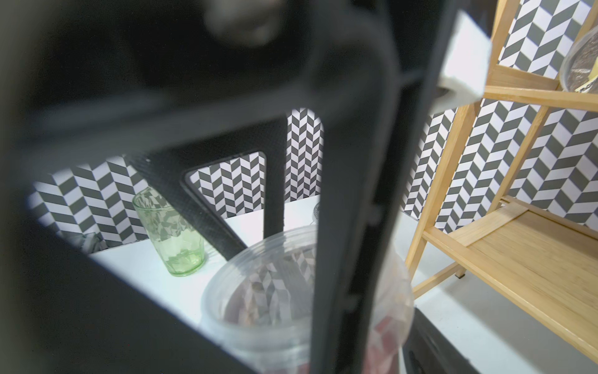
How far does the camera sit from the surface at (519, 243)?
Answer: Approximately 9.1in.
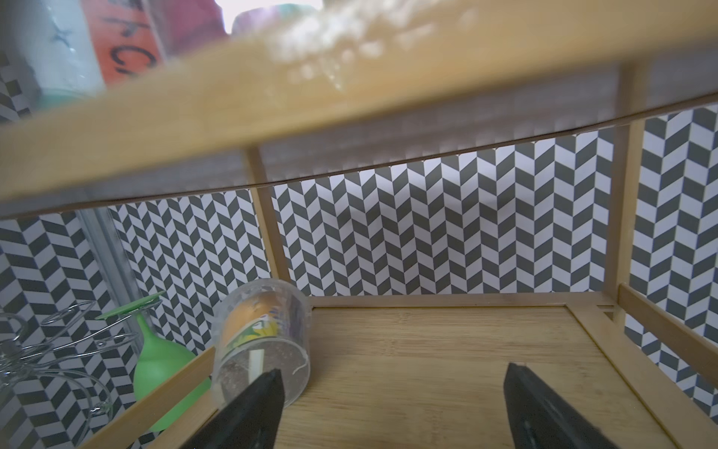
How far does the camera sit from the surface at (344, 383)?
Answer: Approximately 7.1in.
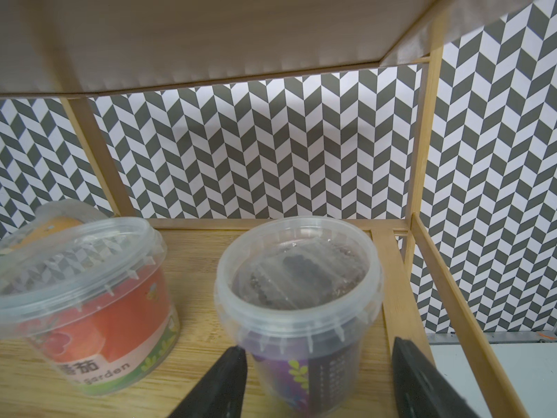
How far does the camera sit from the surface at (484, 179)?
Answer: Approximately 13.3in.
